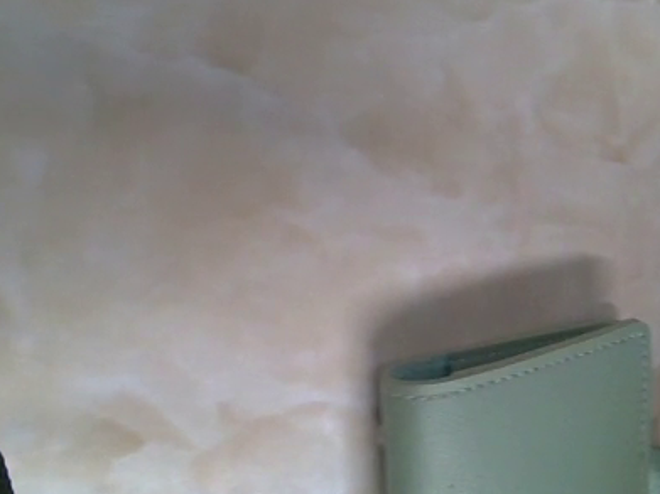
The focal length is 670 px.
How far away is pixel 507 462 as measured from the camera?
152 millimetres

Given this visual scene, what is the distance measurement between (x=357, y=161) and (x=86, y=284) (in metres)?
0.062

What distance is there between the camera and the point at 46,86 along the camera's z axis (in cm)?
11.9

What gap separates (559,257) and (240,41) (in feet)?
0.328

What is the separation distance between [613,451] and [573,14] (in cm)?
11.1

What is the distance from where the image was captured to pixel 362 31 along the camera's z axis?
14.4 cm

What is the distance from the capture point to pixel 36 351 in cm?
12.4

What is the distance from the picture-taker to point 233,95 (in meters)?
0.133

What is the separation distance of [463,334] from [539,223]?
3.5 cm

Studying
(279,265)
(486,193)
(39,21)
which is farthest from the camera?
(486,193)

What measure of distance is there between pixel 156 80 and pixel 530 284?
106mm

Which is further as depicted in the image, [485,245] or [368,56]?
[485,245]

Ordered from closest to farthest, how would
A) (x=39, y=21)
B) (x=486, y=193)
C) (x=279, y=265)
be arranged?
(x=39, y=21) < (x=279, y=265) < (x=486, y=193)

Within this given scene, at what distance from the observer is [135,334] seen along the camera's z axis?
13.1cm

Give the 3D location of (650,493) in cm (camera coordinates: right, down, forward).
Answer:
(8.6, 6.6, 17.5)

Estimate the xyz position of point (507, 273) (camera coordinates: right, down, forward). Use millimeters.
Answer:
(45, 7, 169)

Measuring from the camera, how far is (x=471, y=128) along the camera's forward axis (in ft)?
0.522

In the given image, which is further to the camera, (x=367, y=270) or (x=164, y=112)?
(x=367, y=270)

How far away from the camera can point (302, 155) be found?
14.1cm

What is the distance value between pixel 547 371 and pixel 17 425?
11.3 cm

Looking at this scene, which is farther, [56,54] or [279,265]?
[279,265]

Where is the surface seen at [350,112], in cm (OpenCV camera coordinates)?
(0.4, -2.9, 14.5)

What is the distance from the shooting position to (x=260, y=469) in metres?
0.147
